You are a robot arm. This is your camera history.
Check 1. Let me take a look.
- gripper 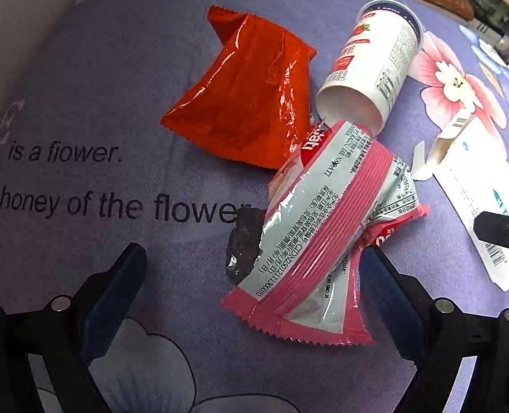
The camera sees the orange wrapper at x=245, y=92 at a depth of 126mm.
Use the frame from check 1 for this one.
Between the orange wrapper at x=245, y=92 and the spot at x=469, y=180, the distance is 153mm.
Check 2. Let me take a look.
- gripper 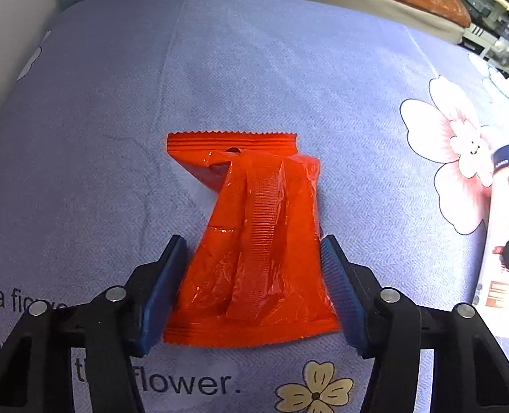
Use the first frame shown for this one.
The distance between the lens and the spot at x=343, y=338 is 107mm.
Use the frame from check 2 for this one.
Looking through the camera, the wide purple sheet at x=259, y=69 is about 176mm away.
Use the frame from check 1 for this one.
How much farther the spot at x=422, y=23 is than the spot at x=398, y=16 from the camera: 92mm.
